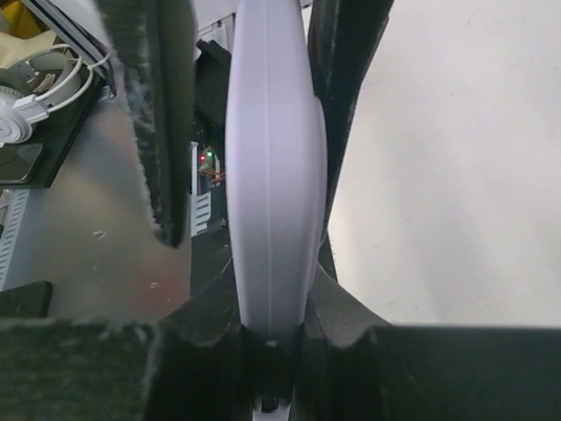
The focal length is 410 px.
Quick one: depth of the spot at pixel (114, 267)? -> about 52.6 cm
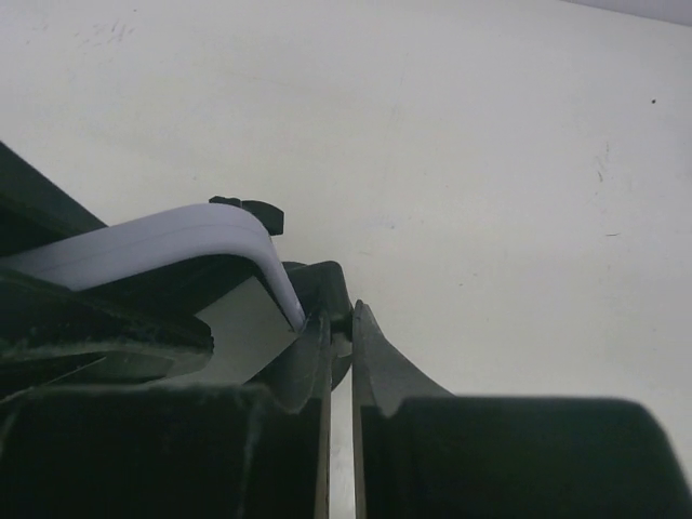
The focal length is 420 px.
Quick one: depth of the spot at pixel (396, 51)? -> about 47.8 cm
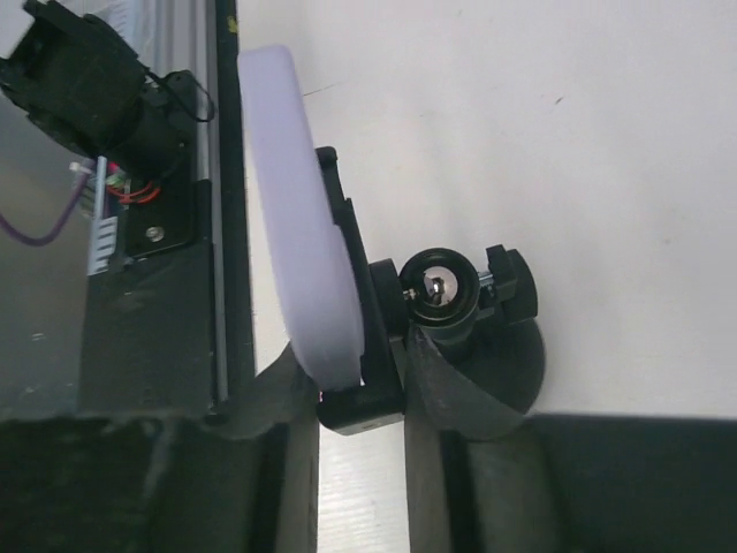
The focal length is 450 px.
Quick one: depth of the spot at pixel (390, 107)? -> about 38.7 cm
